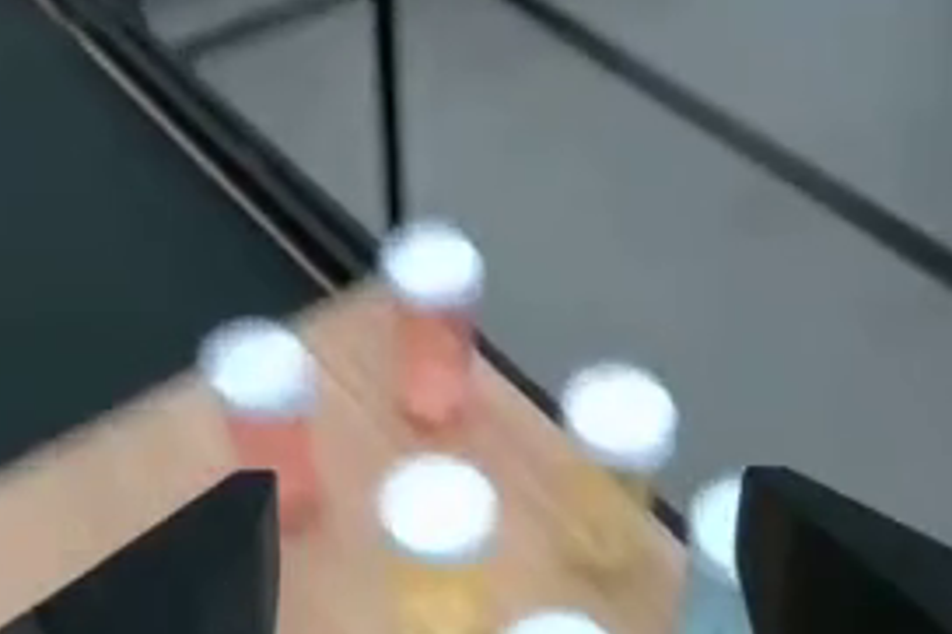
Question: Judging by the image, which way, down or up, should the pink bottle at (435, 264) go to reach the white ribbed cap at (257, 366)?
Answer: down

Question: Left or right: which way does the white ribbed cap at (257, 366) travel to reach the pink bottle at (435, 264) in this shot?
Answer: right

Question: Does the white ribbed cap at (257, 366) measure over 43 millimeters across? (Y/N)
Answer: N

